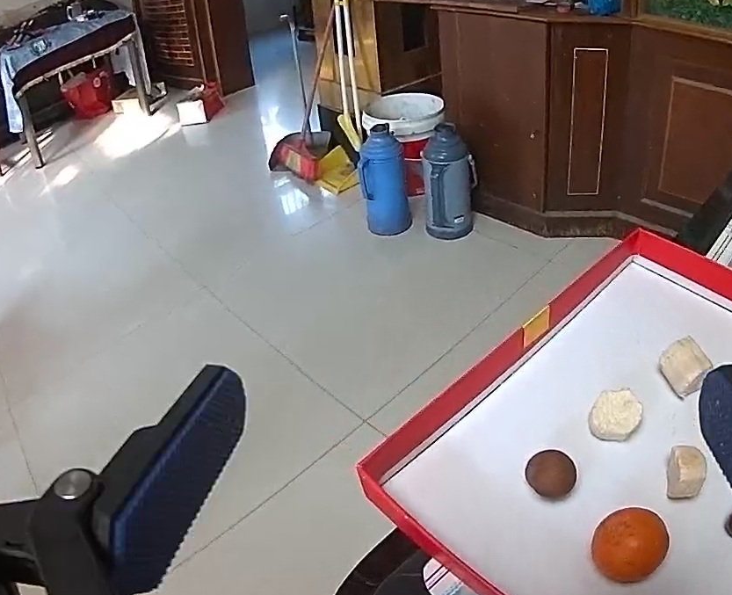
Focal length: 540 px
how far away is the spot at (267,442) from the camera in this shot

About 48.5 in.

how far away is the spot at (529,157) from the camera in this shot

About 61.3 in.

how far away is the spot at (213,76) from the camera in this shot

About 131.5 in.

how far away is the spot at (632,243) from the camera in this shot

About 13.6 in.

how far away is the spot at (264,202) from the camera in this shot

About 83.5 in.

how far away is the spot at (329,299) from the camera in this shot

About 63.3 in.

